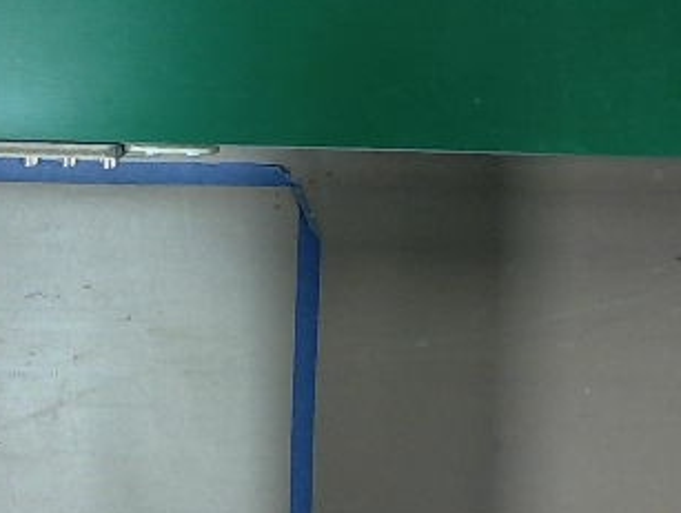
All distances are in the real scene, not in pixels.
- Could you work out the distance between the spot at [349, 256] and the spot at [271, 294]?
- approx. 3.8 cm
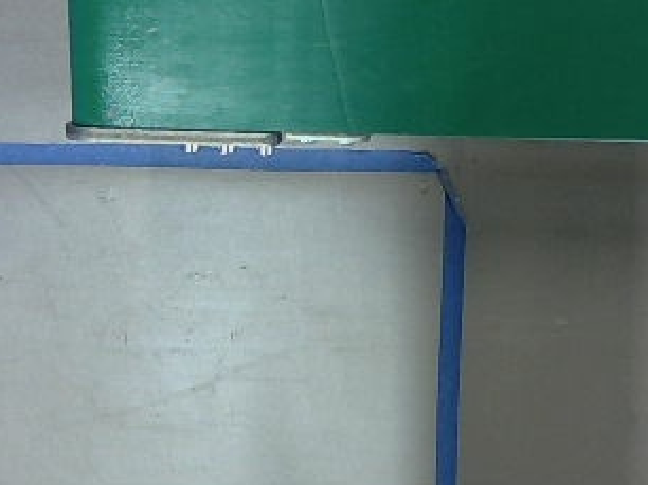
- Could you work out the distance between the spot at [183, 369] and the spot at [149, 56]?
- approx. 16.6 cm
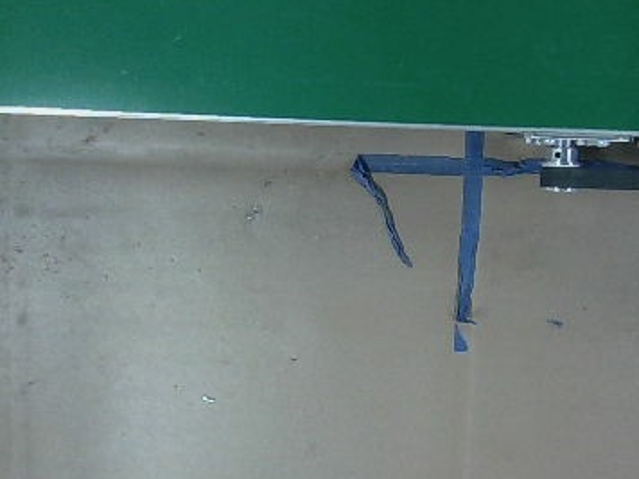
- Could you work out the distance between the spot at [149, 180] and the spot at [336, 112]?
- approx. 13.1 cm
